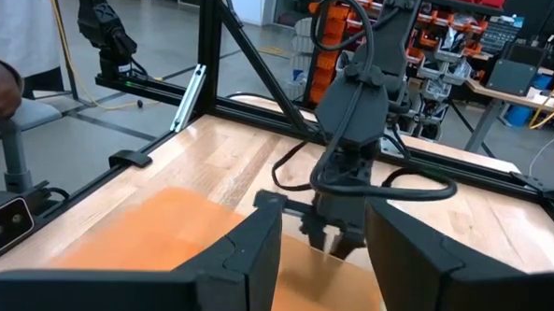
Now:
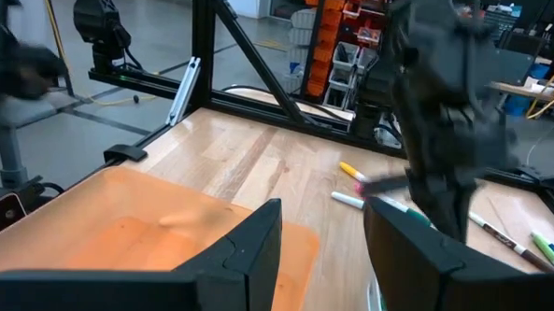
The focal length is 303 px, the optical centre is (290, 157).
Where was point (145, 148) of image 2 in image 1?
[150, 155]
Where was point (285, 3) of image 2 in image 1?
[289, 11]
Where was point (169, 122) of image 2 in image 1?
[174, 129]
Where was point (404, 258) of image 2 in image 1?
on the gripper
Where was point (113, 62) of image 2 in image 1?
[119, 68]
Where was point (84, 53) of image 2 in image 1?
[90, 58]
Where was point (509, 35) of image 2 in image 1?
[511, 46]
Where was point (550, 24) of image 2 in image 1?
[552, 35]
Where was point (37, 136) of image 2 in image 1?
[41, 139]
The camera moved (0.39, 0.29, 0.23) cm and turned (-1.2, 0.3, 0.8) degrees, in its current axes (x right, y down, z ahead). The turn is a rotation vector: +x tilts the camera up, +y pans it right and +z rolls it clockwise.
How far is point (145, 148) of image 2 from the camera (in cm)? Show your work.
Match in image 1: (150, 155)
Lens distortion: small
With the camera's turn undone = (150, 155) rotated by (1.2, -0.3, -0.8) degrees = (148, 151)
Disparity in x = 148 − 145 = 3 px, too small to triangulate
Depth by eye ≈ 49.7 cm
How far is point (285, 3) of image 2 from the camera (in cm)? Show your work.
Match in image 1: (289, 11)
Lens distortion: small
With the camera's turn undone = (289, 11) rotated by (1.2, -0.3, -0.8) degrees = (285, 3)
Disparity in x = 285 − 285 = 0 px, too small to triangulate
Depth by eye ≈ 508.4 cm
